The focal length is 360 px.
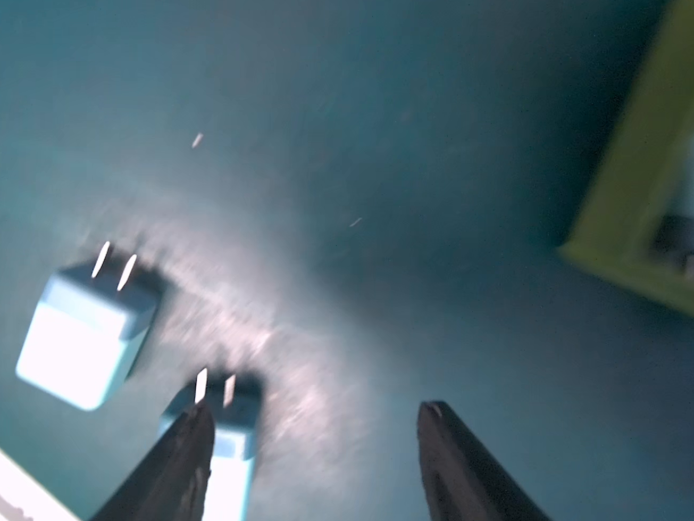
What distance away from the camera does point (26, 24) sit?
150mm

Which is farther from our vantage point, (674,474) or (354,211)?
(674,474)

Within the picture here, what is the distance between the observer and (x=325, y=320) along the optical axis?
179 mm

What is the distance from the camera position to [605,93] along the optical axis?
0.183 m

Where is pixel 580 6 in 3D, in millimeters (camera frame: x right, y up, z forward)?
(110, 113, 178)

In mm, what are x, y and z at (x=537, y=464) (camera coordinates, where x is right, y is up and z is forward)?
(92, -94, 197)

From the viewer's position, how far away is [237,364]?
0.176m

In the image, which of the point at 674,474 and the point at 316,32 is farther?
the point at 674,474

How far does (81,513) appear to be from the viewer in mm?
175

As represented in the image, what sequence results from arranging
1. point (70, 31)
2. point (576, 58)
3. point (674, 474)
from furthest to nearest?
point (674, 474) → point (576, 58) → point (70, 31)

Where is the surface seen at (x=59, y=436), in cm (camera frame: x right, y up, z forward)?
(-14.6, -8.3, 17.0)

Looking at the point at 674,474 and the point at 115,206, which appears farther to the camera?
the point at 674,474

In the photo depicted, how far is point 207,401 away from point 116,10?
18.0cm

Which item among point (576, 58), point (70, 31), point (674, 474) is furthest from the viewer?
point (674, 474)

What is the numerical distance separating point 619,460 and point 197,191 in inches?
9.55

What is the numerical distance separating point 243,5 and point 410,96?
91 mm

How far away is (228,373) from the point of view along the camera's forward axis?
0.176m

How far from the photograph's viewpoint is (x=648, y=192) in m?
0.151

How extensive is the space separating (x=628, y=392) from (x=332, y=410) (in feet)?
0.479

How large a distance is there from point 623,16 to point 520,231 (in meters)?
0.106

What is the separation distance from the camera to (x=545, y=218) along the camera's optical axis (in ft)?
0.608

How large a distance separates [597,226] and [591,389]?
0.257 ft

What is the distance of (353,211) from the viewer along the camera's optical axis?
0.576 ft
